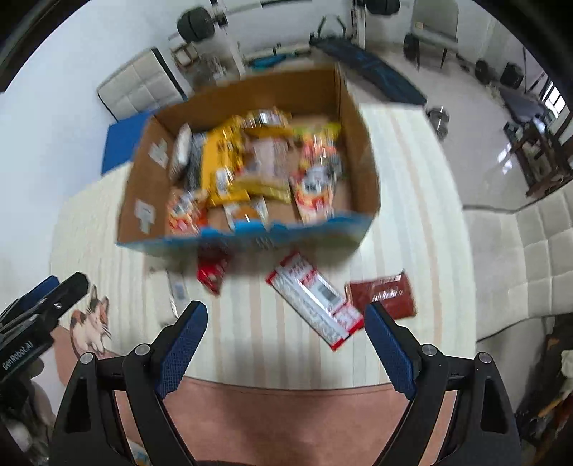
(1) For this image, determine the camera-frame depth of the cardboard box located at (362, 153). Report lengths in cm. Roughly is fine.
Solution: 23 centimeters
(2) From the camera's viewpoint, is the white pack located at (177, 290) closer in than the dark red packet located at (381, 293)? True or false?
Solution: false
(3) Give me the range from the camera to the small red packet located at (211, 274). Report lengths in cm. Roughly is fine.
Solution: 31 centimeters
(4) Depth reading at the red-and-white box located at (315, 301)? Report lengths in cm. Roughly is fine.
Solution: 29 centimeters
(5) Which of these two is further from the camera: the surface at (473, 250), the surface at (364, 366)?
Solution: the surface at (473, 250)
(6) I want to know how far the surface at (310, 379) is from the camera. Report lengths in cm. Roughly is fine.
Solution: 26 centimeters
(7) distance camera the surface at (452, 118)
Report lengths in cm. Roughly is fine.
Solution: 105 centimeters
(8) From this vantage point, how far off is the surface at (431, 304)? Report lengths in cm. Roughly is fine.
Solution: 26 centimeters
